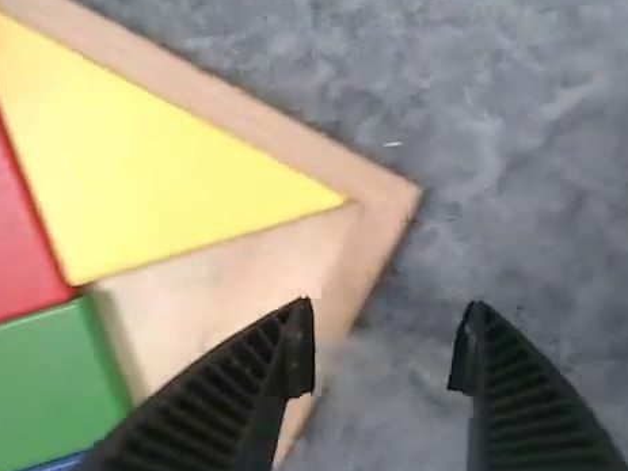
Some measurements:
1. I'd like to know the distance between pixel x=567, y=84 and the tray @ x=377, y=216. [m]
0.06
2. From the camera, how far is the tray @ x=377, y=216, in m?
0.16
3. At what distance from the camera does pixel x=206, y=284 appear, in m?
0.16
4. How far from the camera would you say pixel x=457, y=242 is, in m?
0.16
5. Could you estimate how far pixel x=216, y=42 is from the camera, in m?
0.15
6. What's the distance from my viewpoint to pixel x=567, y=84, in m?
0.15
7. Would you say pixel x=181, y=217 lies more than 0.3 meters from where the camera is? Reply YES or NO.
NO
